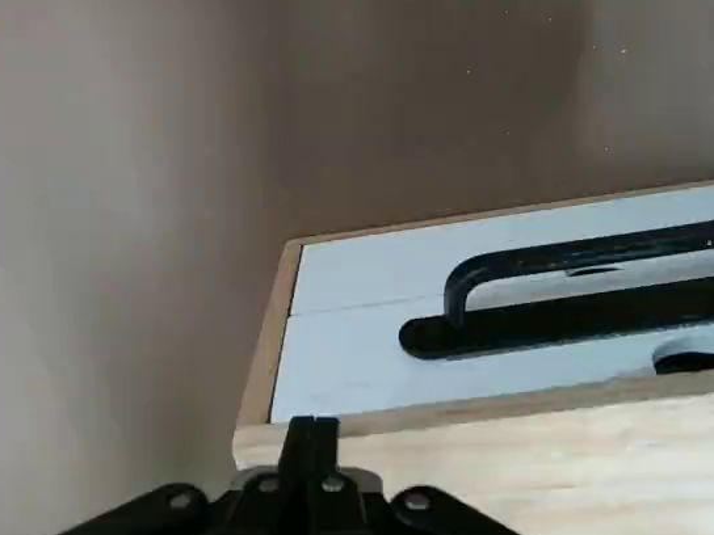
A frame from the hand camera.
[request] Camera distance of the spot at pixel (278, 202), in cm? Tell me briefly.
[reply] Looking through the camera, the spot at pixel (278, 202) is about 35 centimeters away.
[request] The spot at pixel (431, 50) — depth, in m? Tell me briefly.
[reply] Looking through the camera, the spot at pixel (431, 50) is about 0.31 meters away.
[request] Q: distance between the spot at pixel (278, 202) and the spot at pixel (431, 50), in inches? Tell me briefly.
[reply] From the spot at pixel (278, 202) to the spot at pixel (431, 50) it is 5 inches.
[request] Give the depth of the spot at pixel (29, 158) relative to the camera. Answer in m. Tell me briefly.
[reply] The camera sees the spot at pixel (29, 158) at a depth of 0.33 meters.
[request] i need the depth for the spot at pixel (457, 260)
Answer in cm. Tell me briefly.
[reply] Seen from the camera, the spot at pixel (457, 260) lies at a depth of 29 centimeters.
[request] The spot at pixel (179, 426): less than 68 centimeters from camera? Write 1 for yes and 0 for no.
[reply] 1
